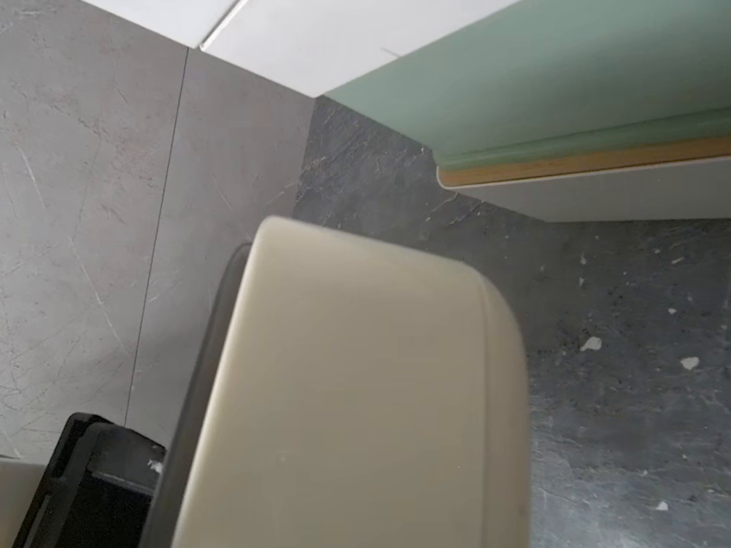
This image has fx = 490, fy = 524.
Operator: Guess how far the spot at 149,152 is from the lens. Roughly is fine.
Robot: 66 cm
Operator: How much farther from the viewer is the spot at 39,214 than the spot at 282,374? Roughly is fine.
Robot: 51 cm
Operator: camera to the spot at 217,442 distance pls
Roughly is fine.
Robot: 8 cm
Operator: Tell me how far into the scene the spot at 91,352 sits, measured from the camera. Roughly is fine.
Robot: 65 cm
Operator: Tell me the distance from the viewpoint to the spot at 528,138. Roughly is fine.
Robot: 25 cm
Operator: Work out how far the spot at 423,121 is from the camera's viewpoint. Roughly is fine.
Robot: 26 cm
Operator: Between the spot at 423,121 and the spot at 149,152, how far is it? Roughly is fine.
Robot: 53 cm
